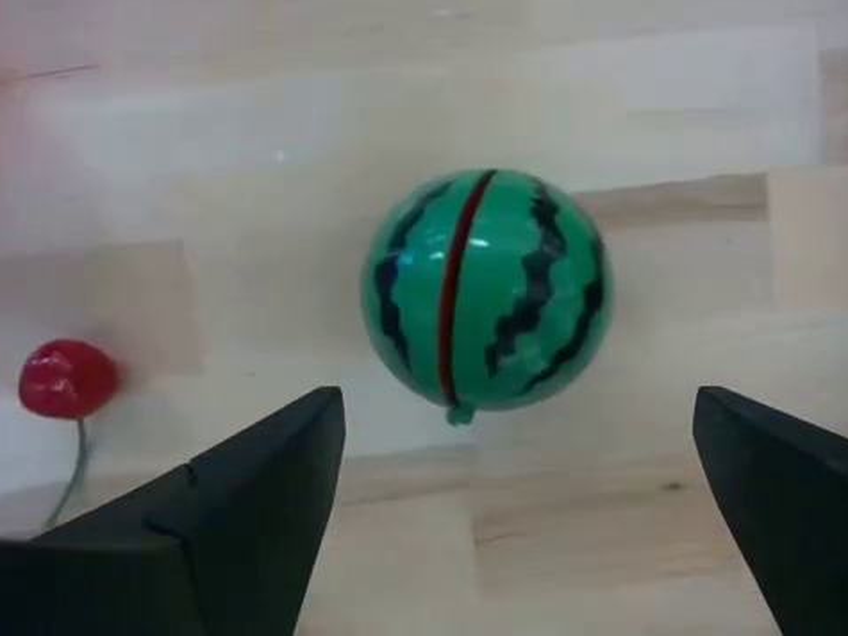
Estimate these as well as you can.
hmm, the cherry at pixel (68, 376)... left of my hand or right?
Answer:
left
How far is the fingertip position from the green striped toy watermelon at pixel (486, 277) in millimetres? Number only.
Answer:
31
Determine if the end effector, advanced 30 millimetres along its pointing direction, would still be short of the cherry at pixel (68, 376).
Answer:
yes
